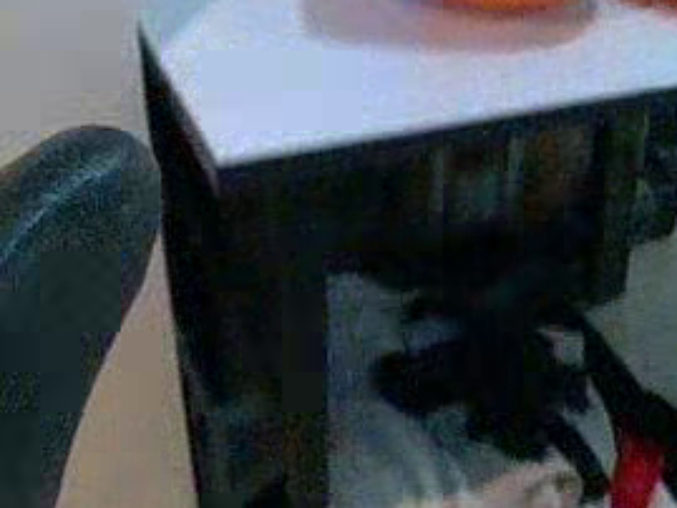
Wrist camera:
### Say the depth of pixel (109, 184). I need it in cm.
I'd estimate 9.5 cm.

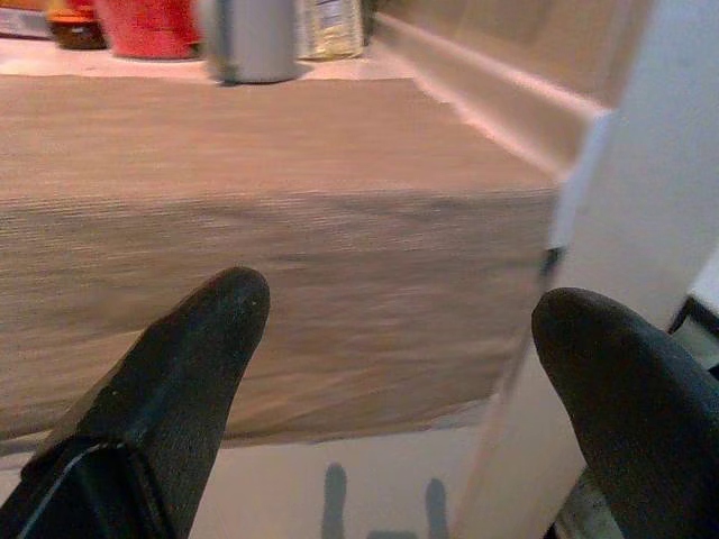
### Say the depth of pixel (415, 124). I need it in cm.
I'd estimate 26.9 cm.

